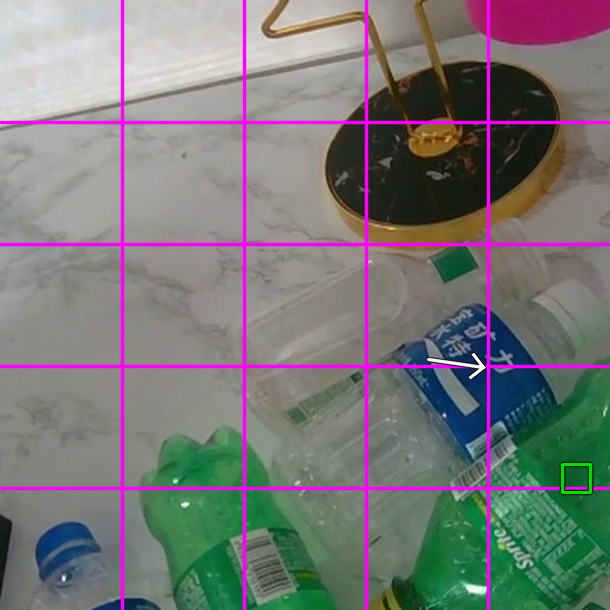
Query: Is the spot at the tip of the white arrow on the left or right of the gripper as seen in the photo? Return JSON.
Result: {"value": "right"}
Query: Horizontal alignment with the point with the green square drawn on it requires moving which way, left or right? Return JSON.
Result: {"value": "right"}
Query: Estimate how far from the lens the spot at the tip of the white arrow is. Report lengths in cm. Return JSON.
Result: {"value_cm": 27}
